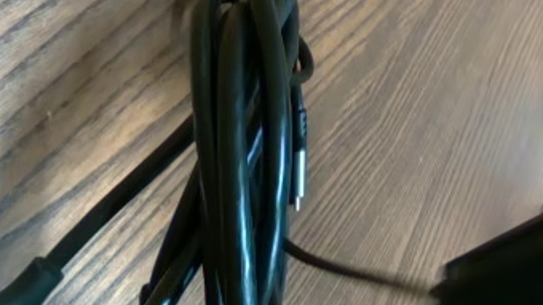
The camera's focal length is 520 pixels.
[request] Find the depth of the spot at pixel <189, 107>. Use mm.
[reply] About 182 mm
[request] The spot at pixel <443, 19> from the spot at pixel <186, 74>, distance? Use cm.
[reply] About 23.0 cm
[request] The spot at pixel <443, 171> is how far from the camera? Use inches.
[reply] About 13.8 in
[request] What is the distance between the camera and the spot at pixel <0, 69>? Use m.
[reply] About 0.133 m
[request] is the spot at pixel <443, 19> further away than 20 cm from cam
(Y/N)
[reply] Y
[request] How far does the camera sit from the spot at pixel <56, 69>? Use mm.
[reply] About 145 mm
